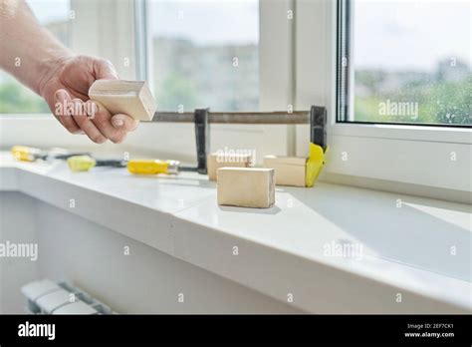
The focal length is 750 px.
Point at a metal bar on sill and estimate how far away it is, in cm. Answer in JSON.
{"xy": [239, 117], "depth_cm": 122.0}
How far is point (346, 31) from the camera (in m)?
1.185
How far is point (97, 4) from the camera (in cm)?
159.1
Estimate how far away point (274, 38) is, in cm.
124.6
